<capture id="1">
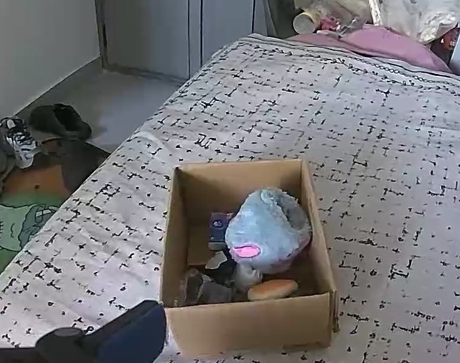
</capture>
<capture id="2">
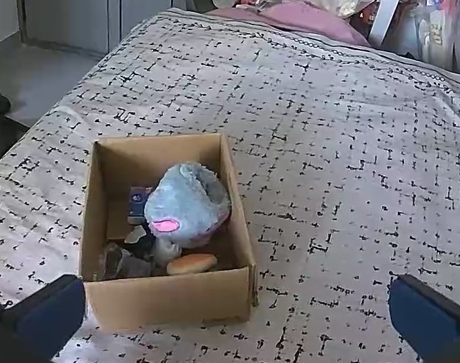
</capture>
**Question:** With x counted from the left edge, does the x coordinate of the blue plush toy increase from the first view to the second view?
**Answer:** no

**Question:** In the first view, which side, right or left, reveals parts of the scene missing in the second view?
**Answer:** left

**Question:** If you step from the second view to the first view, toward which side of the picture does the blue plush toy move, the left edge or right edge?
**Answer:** right edge

